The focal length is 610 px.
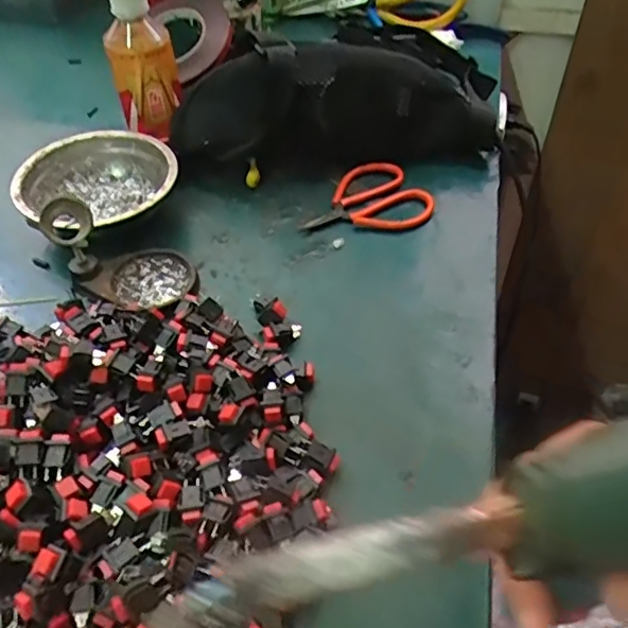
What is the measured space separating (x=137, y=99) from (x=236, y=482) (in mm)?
374

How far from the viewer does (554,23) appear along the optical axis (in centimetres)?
59.1

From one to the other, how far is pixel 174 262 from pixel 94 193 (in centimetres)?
10.3

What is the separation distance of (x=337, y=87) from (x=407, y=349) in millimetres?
262

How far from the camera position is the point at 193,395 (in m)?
0.362

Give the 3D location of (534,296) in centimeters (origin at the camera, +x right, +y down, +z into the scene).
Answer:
(36.4, -2.9, 100.3)

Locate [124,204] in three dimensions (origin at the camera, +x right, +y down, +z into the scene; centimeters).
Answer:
(-15.6, -9.1, 50.0)

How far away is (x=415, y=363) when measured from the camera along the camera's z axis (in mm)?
410

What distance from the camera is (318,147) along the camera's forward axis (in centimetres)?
53.2

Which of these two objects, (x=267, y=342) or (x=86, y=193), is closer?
(x=267, y=342)

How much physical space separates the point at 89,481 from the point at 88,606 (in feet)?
0.211

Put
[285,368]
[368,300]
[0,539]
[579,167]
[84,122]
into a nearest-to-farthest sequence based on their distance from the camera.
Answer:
1. [0,539]
2. [285,368]
3. [368,300]
4. [84,122]
5. [579,167]

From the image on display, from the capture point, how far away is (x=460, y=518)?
0.548ft

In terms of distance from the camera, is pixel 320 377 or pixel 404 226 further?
pixel 404 226

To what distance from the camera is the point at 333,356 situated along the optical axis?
40.9cm

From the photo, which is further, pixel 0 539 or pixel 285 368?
pixel 285 368

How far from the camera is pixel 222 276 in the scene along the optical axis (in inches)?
18.23

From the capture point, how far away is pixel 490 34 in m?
0.599

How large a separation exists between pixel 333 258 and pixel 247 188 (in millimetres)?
113

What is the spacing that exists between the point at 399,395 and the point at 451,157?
25.2 centimetres

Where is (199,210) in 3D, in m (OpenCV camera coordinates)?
(-0.096, -0.087, 0.508)

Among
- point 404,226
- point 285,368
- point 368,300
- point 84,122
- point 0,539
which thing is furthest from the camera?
point 84,122

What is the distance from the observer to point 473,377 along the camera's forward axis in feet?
1.308
